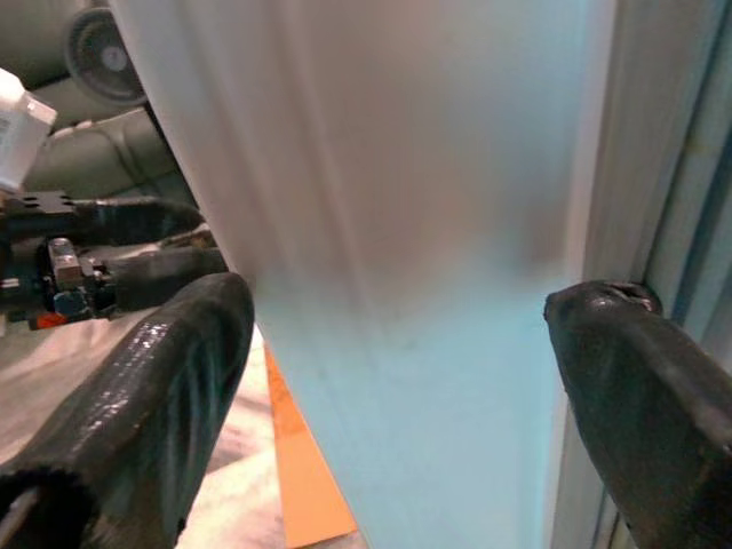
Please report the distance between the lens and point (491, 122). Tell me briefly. I'd say 8.5cm.
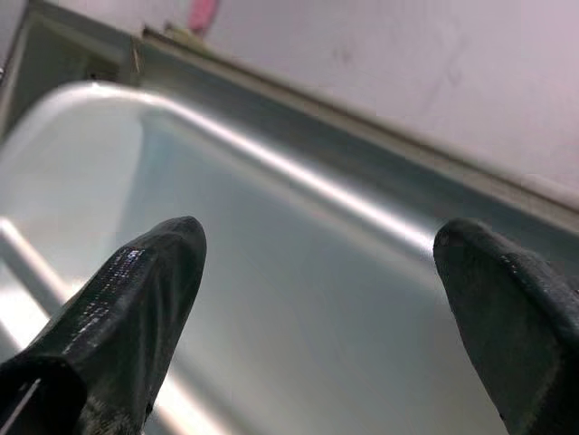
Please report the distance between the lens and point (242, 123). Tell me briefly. I'd say 21.7cm.
